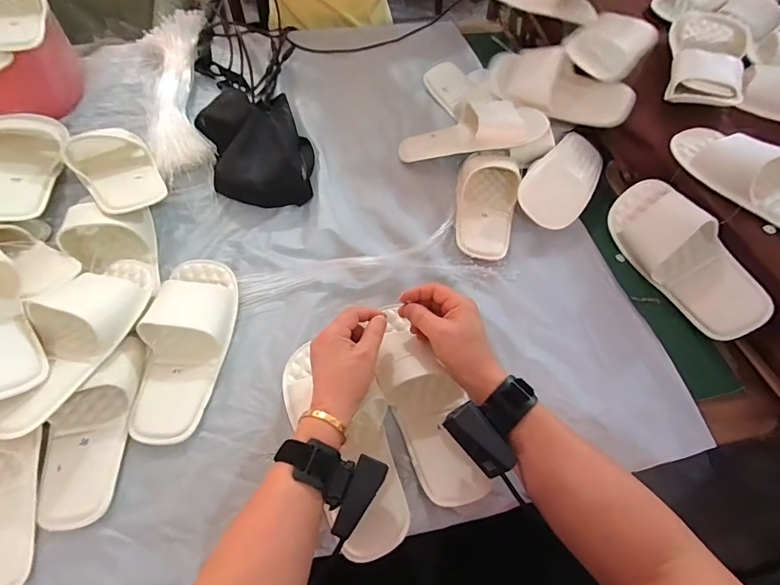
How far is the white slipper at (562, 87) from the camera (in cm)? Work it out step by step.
Edge pixels: (491, 59), (629, 115)
Actual span across the view ≈ 24.1 cm
Span in pixels = sqrt((629 - 491)^2 + (115 - 59)^2) = 149 px
Focal length ≈ 420 px
Distance from the camera = focal length * actual span / span in pixels = 420 * 24.1 / 149 = 67.9 cm
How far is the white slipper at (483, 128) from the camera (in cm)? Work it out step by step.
Edge pixels: (400, 143), (549, 121)
Actual span across the view ≈ 24.4 cm
Span in pixels = sqrt((549 - 400)^2 + (143 - 121)^2) = 151 px
Distance from the camera = focal length * actual span / span in pixels = 420 * 24.4 / 151 = 67.9 cm
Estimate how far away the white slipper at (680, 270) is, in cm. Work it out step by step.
Edge pixels: (622, 192), (761, 326)
Actual span across the view ≈ 26.5 cm
Span in pixels = sqrt((761 - 622)^2 + (326 - 192)^2) = 193 px
Distance from the camera = focal length * actual span / span in pixels = 420 * 26.5 / 193 = 57.7 cm
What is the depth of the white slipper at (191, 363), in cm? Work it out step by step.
Edge pixels: (210, 260), (148, 445)
Actual span across the view ≈ 23.2 cm
Span in pixels = sqrt((210 - 148)^2 + (445 - 260)^2) = 195 px
Distance from the camera = focal length * actual span / span in pixels = 420 * 23.2 / 195 = 50.0 cm
